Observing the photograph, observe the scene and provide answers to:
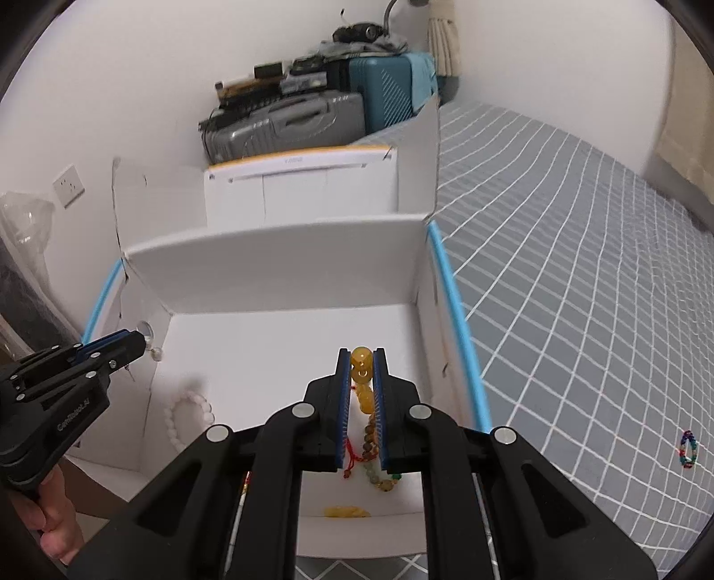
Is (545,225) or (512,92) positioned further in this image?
(512,92)

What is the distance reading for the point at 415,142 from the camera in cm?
28.1

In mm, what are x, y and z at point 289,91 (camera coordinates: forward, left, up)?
(610, 214, 567)

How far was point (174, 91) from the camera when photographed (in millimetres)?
476

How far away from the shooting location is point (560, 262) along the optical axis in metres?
0.369

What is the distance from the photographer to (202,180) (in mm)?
404

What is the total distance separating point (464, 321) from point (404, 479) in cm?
15.1

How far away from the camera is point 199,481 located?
4.2 cm

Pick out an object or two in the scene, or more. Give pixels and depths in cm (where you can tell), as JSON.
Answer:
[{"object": "grey checked bedspread", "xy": [580, 290], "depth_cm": 32.7}, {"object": "multicoloured bead bracelet", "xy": [688, 448]}, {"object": "yellow bead bracelet", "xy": [362, 363]}]

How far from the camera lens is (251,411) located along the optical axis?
23.8 cm

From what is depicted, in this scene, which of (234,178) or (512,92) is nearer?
(234,178)

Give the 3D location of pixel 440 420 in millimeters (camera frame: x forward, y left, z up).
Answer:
(70, -22, -37)

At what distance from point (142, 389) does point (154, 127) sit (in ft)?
2.341

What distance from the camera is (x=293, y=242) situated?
236 mm

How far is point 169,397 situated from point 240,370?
0.338 feet

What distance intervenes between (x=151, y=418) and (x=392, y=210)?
0.462 metres

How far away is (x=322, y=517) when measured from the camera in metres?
0.175

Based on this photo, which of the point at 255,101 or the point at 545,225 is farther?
the point at 255,101
